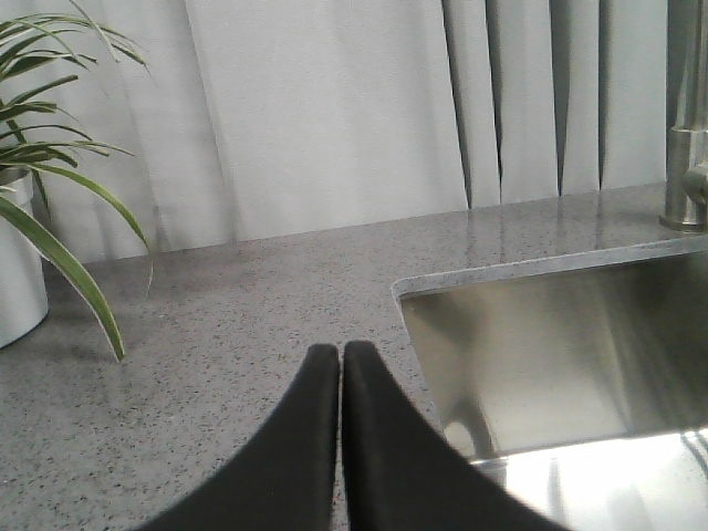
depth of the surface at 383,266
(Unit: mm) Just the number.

552

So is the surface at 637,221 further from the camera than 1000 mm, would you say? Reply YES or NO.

NO.

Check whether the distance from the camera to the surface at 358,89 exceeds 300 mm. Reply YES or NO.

YES.

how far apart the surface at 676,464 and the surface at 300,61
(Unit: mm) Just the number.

559

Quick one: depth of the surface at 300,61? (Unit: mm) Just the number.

627

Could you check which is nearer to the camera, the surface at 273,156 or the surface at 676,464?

surface at 676,464

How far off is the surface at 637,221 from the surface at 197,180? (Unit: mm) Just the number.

494

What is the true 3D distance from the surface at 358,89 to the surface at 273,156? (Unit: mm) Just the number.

129

